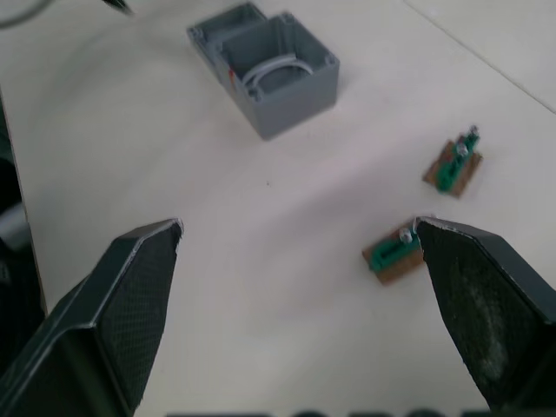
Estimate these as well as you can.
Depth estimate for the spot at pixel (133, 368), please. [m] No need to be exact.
Approximately 0.07 metres.
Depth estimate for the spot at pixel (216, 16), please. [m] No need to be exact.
Approximately 0.33 metres.
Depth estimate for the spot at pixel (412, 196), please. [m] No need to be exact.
Approximately 0.24 metres.
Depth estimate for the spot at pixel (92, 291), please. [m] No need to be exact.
Approximately 0.06 metres.
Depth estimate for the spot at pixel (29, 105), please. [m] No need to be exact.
Approximately 0.33 metres.
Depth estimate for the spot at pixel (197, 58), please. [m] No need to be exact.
Approximately 0.33 metres.
